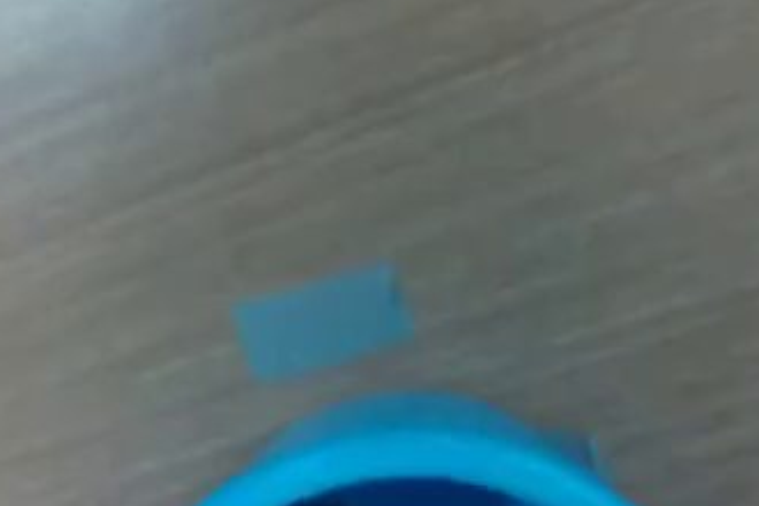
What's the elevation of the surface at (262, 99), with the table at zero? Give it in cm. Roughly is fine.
approximately 0 cm
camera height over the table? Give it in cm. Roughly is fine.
approximately 27 cm
